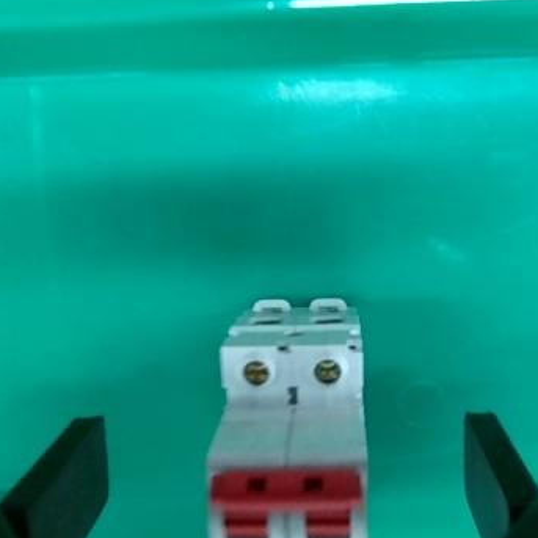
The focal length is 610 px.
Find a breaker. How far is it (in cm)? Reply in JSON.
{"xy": [292, 455], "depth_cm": 13.4}
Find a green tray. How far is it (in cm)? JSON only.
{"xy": [322, 14], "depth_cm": 15.5}
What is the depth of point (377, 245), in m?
0.19
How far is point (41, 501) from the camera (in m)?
0.12
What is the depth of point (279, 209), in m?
0.19
